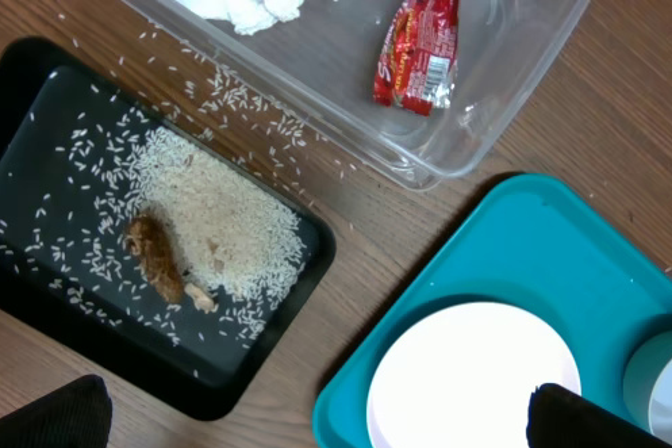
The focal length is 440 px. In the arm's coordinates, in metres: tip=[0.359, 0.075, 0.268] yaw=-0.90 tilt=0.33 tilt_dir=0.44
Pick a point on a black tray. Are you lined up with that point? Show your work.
Black tray: pixel (3, 168)
Spot straight below the gripper: (296, 242)
Gap right in the image ≈ -0.229 m
Gap up in the image ≈ 0.058 m
Image right, in the arm's axes = (cos(yaw), sin(yaw)) = (cos(-0.90), sin(-0.90)) = (0.622, -0.783)
Image up, in the arm's axes = (-sin(yaw), cos(yaw)) = (0.783, 0.622)
Move = gap right × image right + gap up × image up = -0.229 × (0.622, -0.783) + 0.058 × (0.783, 0.622) = (-0.097, 0.215) m
New position = tip + move = (0.359, 0.075) + (-0.097, 0.215) = (0.262, 0.290) m
Length of the move = √((-0.097)² + 0.215²) = 0.236 m
Lined up (within 0.02 m)? 0.236 ≥ 0.02, so no
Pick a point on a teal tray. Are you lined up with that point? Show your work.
Teal tray: pixel (534, 256)
Spot straight below the gripper: (296, 242)
Gap right in the image ≈ 0.205 m
Gap up in the image ≈ -0.012 m
Image right, in the arm's axes = (cos(yaw), sin(yaw)) = (cos(-0.90), sin(-0.90)) = (0.622, -0.783)
Image up, in the arm's axes = (-sin(yaw), cos(yaw)) = (0.783, 0.622)
Move = gap right × image right + gap up × image up = 0.205 × (0.622, -0.783) + (-0.012) × (0.783, 0.622) = (0.118, -0.168) m
New position = tip + move = (0.359, 0.075) + (0.118, -0.168) = (0.477, -0.093) m
Length of the move = √(0.118² + (-0.168)²) = 0.205 m
Lined up (within 0.02 m)? 0.205 ≥ 0.02, so no
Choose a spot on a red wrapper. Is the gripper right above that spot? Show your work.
Red wrapper: pixel (418, 54)
Spot straight below the gripper: (296, 242)
Gap right in the image ≈ 0.088 m
Gap up in the image ≈ 0.143 m
Image right, in the arm's axes = (cos(yaw), sin(yaw)) = (cos(-0.90), sin(-0.90)) = (0.622, -0.783)
Image up, in the arm's axes = (-sin(yaw), cos(yaw)) = (0.783, 0.622)
Move = gap right × image right + gap up × image up = 0.088 × (0.622, -0.783) + 0.143 × (0.783, 0.622) = (0.167, 0.020) m
New position = tip + move = (0.359, 0.075) + (0.167, 0.020) = (0.526, 0.095) m
Length of the move = √(0.167² + 0.020²) = 0.168 m
Lined up (within 0.02 m)? 0.168 ≥ 0.02, so no
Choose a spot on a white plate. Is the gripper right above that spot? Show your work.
White plate: pixel (463, 370)
Spot straight below the gripper: (296, 242)
Gap right in the image ≈ 0.146 m
Gap up in the image ≈ -0.113 m
Image right, in the arm's axes = (cos(yaw), sin(yaw)) = (cos(-0.90), sin(-0.90)) = (0.622, -0.783)
Image up, in the arm's axes = (-sin(yaw), cos(yaw)) = (0.783, 0.622)
Move = gap right × image right + gap up × image up = 0.146 × (0.622, -0.783) + (-0.113) × (0.783, 0.622) = (0.002, -0.185) m
New position = tip + move = (0.359, 0.075) + (0.002, -0.185) = (0.361, -0.110) m
Length of the move = √(0.002² + (-0.185)²) = 0.185 m
Lined up (within 0.02 m)? 0.185 ≥ 0.02, so no
